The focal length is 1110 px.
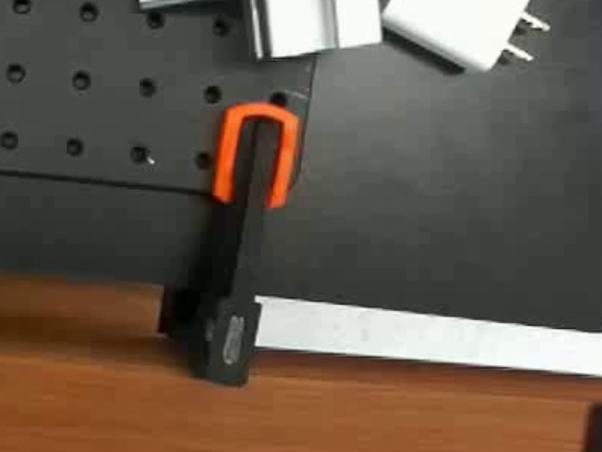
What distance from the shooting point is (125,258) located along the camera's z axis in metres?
0.421

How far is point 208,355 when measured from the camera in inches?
16.50

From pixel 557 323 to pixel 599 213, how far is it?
0.151 ft

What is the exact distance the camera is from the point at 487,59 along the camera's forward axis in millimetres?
428

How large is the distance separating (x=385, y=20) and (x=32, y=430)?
202 mm

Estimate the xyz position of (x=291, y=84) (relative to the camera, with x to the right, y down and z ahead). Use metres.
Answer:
(-0.005, -0.052, 0.424)

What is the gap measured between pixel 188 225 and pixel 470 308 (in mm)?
116

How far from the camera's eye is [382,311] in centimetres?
49.0

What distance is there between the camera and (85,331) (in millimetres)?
442

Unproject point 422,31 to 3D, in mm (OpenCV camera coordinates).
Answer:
(41, -69, 421)

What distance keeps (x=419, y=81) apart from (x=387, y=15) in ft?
0.097

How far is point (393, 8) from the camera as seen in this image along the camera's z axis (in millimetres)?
419

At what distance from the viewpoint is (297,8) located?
1.332ft

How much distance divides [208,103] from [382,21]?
6.9 cm

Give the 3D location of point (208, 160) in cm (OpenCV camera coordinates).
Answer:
(-3.5, -2.5, 42.6)

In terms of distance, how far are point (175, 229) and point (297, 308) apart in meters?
0.083

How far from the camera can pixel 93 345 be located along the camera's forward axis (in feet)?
1.409

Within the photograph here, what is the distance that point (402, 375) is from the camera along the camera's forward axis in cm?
45.3
